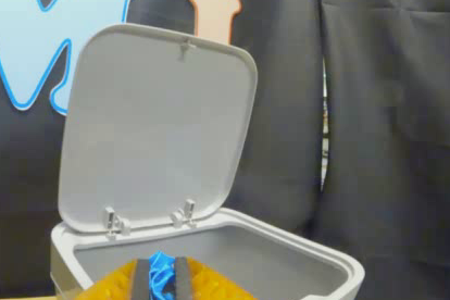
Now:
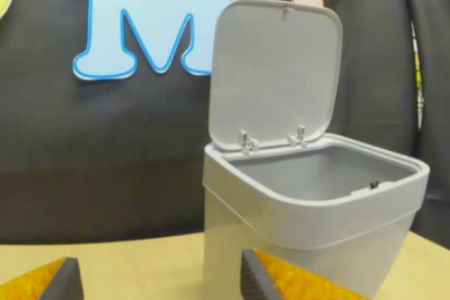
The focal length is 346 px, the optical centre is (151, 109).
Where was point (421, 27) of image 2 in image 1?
[334, 77]
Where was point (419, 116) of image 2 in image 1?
[322, 172]
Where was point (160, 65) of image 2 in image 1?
[22, 101]
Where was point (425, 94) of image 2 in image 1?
[331, 148]
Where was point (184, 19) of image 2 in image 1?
[59, 45]
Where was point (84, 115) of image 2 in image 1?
out of view
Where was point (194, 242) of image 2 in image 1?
out of view
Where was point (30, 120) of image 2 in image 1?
out of view
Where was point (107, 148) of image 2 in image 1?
out of view
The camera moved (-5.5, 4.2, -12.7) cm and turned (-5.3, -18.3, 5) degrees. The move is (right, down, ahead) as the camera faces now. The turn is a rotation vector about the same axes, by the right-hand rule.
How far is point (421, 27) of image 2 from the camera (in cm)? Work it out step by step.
In image 1: (334, 77)
Lens distortion: too large to triangulate
Depth by eye ≈ 78.4 cm
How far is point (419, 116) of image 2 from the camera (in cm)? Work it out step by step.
In image 1: (322, 172)
Lens distortion: too large to triangulate
Depth by eye ≈ 82.3 cm
